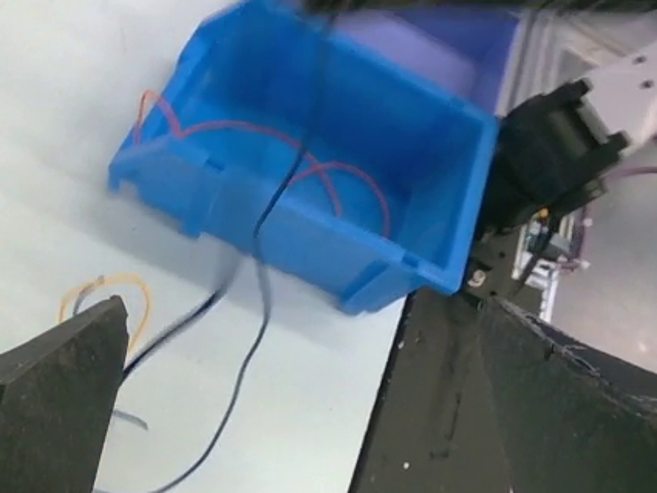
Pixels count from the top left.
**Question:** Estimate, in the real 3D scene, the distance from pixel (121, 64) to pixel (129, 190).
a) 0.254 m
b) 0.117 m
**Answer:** b)

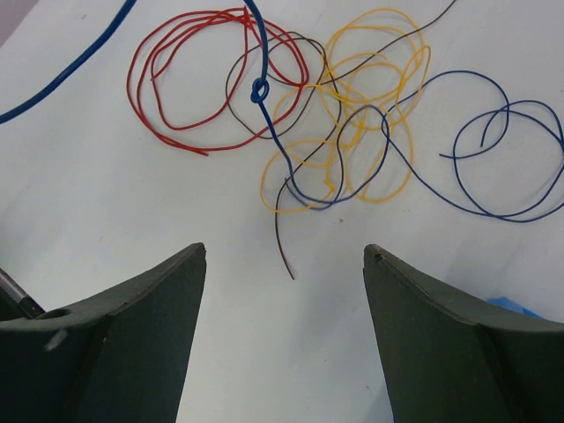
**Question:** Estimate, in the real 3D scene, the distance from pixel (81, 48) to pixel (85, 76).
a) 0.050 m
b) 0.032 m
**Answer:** a)

